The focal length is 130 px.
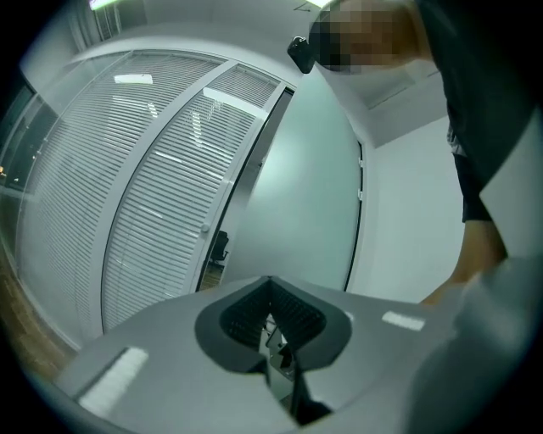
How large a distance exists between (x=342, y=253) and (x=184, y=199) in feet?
2.790

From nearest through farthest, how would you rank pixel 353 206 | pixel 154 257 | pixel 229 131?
1. pixel 154 257
2. pixel 229 131
3. pixel 353 206

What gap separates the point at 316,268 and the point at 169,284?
659 millimetres

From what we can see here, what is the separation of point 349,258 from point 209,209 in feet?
2.692

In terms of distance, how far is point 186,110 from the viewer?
0.467 metres

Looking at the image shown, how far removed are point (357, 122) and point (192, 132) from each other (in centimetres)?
141.1

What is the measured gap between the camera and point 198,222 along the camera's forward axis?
46.6 centimetres

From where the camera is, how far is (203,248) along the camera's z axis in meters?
0.464

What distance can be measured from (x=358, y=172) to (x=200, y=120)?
108.4 centimetres

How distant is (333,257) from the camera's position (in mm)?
652

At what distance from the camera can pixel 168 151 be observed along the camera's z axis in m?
0.437

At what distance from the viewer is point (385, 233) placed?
74.0 centimetres

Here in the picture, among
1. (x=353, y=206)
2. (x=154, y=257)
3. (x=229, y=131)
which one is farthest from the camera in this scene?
(x=353, y=206)

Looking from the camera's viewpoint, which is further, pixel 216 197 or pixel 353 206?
pixel 353 206

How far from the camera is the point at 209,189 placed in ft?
1.617

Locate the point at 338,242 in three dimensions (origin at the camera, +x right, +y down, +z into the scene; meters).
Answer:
(0.379, 0.150, 0.679)

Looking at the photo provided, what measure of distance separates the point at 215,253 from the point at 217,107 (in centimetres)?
311.8

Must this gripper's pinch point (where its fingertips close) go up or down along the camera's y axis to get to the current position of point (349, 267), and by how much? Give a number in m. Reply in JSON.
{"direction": "down", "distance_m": 0.267}

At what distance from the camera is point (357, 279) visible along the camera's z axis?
2.263 ft

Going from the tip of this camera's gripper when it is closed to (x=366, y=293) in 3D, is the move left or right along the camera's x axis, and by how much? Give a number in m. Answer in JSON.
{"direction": "right", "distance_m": 0.654}

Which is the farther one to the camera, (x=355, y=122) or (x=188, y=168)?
(x=355, y=122)

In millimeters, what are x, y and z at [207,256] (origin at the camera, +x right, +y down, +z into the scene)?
(-256, 161, 465)

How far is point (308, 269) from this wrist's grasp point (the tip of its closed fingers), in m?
0.516

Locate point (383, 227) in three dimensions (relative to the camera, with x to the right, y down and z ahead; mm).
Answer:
(824, 86, 765)

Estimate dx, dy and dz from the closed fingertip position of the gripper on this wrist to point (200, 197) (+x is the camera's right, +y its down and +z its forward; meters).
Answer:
(-0.297, -0.127, 0.369)

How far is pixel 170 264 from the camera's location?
0.415 metres
